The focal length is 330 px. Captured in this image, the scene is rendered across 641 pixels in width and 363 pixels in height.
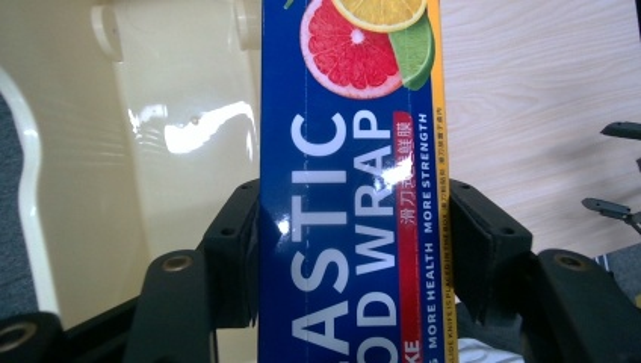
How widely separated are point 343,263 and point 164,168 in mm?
318

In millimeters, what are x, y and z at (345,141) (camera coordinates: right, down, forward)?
(7, -11, 89)

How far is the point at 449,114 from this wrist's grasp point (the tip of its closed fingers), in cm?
35.6

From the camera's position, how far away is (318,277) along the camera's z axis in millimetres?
84

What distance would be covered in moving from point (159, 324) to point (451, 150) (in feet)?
1.39

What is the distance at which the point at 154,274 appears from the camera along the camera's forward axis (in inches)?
2.47

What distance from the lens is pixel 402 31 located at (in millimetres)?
92

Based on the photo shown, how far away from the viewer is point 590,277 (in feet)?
0.20

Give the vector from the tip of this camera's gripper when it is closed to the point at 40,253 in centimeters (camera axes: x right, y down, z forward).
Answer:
(-17.7, 3.5, 8.0)

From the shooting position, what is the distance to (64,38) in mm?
258

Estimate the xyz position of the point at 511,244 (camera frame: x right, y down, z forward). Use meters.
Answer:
(0.041, 0.014, 0.071)

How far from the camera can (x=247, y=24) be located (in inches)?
14.29

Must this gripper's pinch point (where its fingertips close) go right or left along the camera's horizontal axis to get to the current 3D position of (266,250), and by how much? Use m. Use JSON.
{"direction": "left", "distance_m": 0.024}

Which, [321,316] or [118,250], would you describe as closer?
[321,316]

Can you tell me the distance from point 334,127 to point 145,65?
33.3 cm

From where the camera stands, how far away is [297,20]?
3.61 inches

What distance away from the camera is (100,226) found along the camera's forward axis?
260mm

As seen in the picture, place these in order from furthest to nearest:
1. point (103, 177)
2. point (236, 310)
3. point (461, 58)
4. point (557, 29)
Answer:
point (557, 29) → point (461, 58) → point (103, 177) → point (236, 310)

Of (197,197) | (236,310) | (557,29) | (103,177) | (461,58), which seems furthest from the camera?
(557,29)

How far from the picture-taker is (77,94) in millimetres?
261

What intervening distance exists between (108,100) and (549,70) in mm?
543

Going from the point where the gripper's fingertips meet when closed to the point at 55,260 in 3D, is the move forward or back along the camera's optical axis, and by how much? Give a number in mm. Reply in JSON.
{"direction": "forward", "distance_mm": 88}

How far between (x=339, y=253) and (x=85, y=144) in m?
0.26

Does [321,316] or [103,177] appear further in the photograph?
[103,177]

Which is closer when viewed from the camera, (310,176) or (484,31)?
(310,176)

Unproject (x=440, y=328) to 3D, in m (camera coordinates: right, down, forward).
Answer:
(0.031, 0.038, 0.084)

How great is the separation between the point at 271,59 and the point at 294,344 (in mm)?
75
